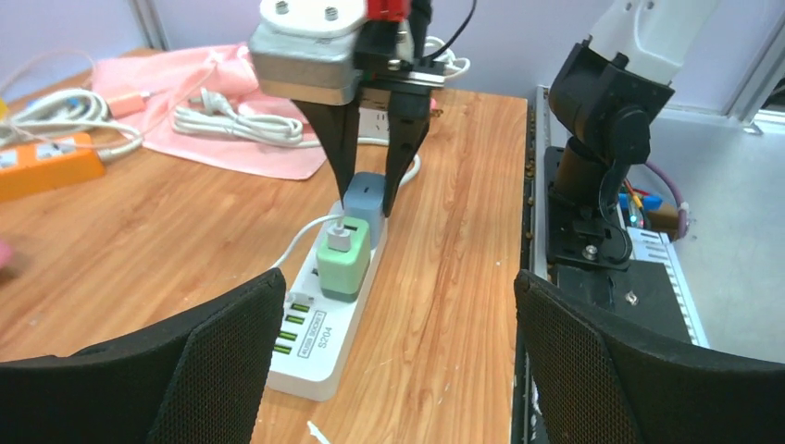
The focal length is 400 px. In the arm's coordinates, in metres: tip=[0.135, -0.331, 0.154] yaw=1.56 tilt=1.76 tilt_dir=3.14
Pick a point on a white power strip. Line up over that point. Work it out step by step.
White power strip: at (315, 341)
Spot straight below the gripper: (394, 441)
Offset right in the picture ≈ -0.054 m
Offset up in the picture ≈ 0.046 m
Picture right, in the arm's axes = (cos(yaw), sin(yaw)) = (cos(1.56), sin(1.56)) = (0.011, 1.000)
Picture up, in the arm's axes = (-sin(yaw), cos(yaw)) = (-1.000, 0.011)
Move = offset right × picture right + offset up × picture up = -0.054 × (0.011, 1.000) + 0.046 × (-1.000, 0.011) = (-0.047, -0.053) m
Goal = tip + move = (0.135, -0.331) + (-0.047, -0.053) = (0.088, -0.384) m
Length of the move = √((-0.047)² + (-0.053)²) = 0.071 m
Lined up to begin with (within 0.02 m)? 0.071 ≥ 0.02, so no
